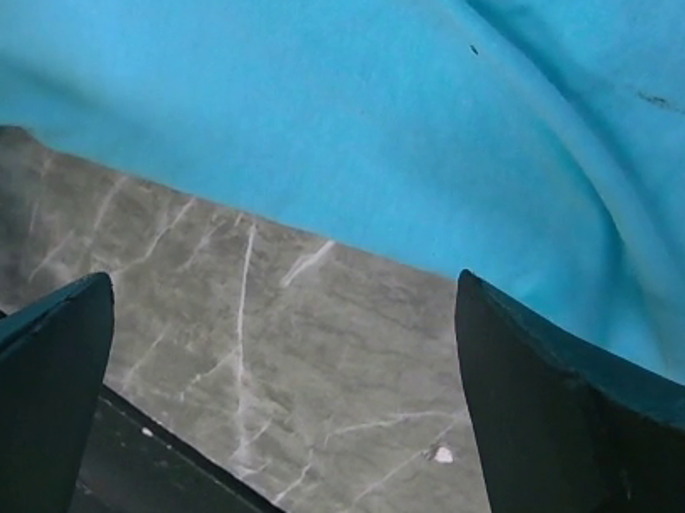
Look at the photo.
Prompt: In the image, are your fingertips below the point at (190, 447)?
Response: no

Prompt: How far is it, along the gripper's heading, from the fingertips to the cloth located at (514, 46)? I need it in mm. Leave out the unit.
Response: 68

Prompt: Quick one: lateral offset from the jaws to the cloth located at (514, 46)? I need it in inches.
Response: 2.4 to the right

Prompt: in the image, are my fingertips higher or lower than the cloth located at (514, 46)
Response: lower

